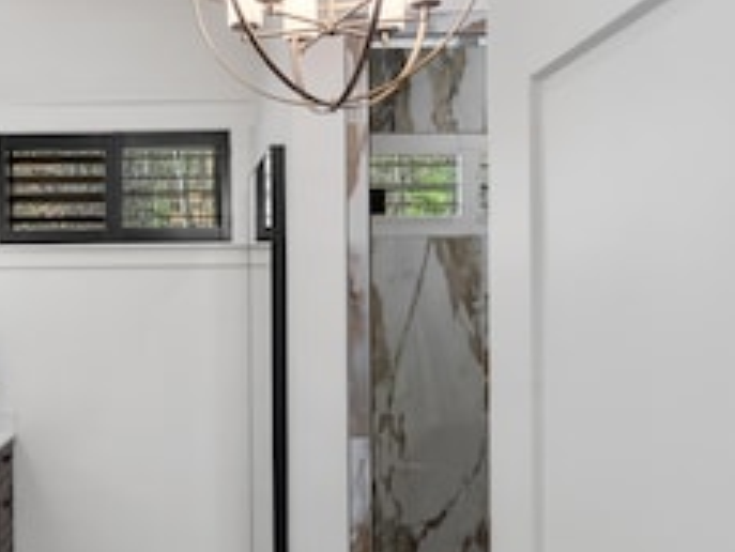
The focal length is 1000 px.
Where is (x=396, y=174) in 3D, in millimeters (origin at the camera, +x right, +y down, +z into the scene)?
(86, -402, 4239)

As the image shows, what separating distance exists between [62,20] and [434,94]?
1.75m

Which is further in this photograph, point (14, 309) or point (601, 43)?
point (14, 309)

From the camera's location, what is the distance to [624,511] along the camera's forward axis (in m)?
0.92

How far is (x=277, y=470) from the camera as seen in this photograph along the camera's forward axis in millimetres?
3801

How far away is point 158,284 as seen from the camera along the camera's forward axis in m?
4.63

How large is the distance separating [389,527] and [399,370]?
2.20ft

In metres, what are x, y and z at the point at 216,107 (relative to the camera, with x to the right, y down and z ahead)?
(-0.73, -0.80, 4.75)

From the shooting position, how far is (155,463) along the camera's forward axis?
457 centimetres

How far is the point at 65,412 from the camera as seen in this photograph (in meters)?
4.49

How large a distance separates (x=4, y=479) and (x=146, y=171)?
1599mm

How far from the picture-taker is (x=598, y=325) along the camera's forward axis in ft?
3.18

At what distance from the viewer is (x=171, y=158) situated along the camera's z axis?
186 inches

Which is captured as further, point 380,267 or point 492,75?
point 380,267

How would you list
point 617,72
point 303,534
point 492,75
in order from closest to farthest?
point 617,72 < point 492,75 < point 303,534

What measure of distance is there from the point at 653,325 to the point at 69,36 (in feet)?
13.9

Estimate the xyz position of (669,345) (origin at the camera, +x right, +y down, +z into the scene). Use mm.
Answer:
(222, 56, 853)

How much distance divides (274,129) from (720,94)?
10.6ft

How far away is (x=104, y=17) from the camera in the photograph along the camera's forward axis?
4.63 metres

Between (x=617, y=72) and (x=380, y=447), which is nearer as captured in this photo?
(x=617, y=72)

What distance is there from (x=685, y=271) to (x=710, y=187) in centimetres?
7

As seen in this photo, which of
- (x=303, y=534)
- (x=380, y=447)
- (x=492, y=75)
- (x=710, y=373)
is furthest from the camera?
(x=380, y=447)

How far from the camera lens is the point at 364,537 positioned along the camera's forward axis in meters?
3.61
